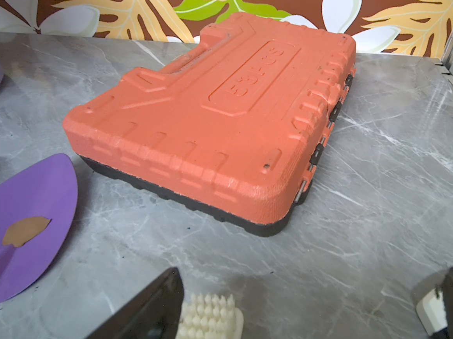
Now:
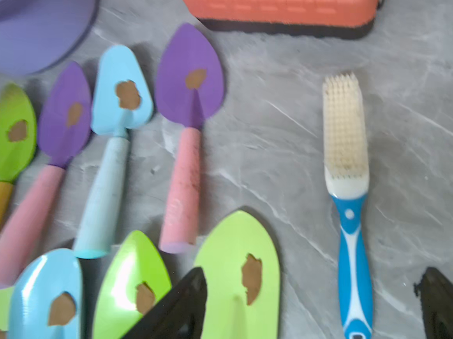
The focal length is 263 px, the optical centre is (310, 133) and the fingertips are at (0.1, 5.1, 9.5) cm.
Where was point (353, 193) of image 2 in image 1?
out of view
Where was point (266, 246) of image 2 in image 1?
out of view
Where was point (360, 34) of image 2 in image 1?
[266, 232]
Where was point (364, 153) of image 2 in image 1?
out of view
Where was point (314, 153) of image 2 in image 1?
out of view
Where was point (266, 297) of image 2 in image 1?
out of view
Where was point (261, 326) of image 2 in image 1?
out of view
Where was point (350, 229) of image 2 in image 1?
out of view
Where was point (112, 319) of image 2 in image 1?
out of view
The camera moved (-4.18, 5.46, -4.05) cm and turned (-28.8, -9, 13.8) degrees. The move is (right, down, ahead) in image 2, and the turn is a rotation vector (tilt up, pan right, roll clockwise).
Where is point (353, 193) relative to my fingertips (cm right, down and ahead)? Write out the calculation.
Same point in image 1: out of view, so can't triangulate
Depth by eye ~ 20.2 cm
Right of the camera ~ 3.3 cm
Down from the camera ~ 4.4 cm
From the fingertips = (right, down, depth) - fingertips = (3.3, 4.4, 20.2) - (0.1, 5.1, 9.5) = (3.2, -0.7, 10.7) cm
If I closed now, would that point be between the fingertips? no
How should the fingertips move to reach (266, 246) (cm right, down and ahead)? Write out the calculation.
Same point in image 1: out of view, so can't triangulate
Depth by eye ~ 21.1 cm
Right of the camera ~ -3.5 cm
Down from the camera ~ 8.5 cm
From the fingertips = (right, down, depth) - fingertips = (-3.5, 8.5, 21.1) - (0.1, 5.1, 9.5) = (-3.6, 3.4, 11.6) cm
If I closed now, would that point be between the fingertips? no
